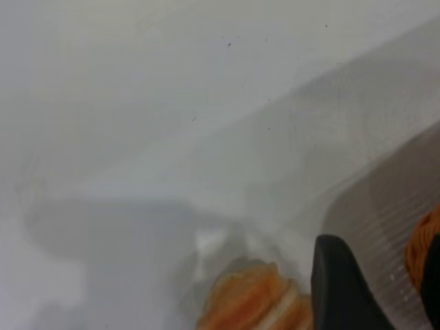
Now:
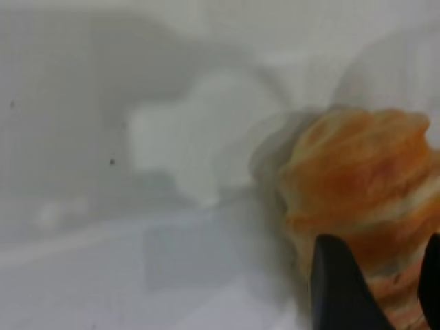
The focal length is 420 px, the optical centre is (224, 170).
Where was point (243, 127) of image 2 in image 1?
[185, 297]
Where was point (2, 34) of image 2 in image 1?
[40, 297]
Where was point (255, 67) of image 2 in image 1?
[182, 259]
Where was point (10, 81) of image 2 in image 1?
[49, 319]
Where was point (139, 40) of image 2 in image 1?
[110, 272]
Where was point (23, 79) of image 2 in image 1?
[55, 315]
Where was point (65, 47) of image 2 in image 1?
[72, 291]
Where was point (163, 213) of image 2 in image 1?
out of view
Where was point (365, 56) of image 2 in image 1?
[255, 224]
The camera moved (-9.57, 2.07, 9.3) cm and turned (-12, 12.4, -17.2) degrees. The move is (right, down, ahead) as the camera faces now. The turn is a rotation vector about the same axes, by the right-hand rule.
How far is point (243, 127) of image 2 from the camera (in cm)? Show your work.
Match in image 1: (185, 297)
Lens distortion: small
Without the rotation = (185, 297) rotated by (12, -12.4, 17.2) degrees = (70, 180)
Shift in x = 70 - 243 = -173 px
Pixels from centre = 70 - 224 = -154 px
Depth = (focal length × move right - pixels from centre × move ahead) / shift = (420 × (-9.57) - (-154) × 9.3) / (-173) = (-4019.4 - (-1432.2)) / (-173) = -2587.2 / (-173) = 15.0 cm
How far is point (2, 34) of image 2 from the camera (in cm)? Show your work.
Match in image 1: (40, 297)
Lens distortion: small
Without the rotation = (40, 297) rotated by (12, -12.4, 17.2) degrees = (-94, 137)
Shift in y = 137 - 34 = 103 px
Pixels from centre = 137 - 170 = -33 px
Depth = (focal length × move down - pixels from centre × move ahead) / shift = (420 × 2.07 - (-33) × 9.3) / 103 = (869.4 - (-306.9)) / 103 = 1176.3 / 103 = 11.4 cm
